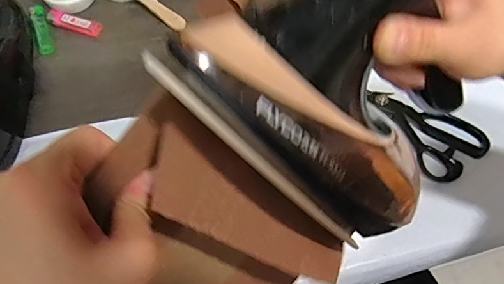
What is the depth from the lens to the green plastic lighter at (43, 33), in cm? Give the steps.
Edges: (36, 5), (48, 56)
True size parallel to the image plane ≈ 7.2 cm
Size in the image = sqrt((48 - 36)^2 + (56 - 5)^2) = 52 px
Focal length ≈ 420 px
Depth = focal length * true size / size in the image = 420 * 7.2 / 52 = 58.2 cm
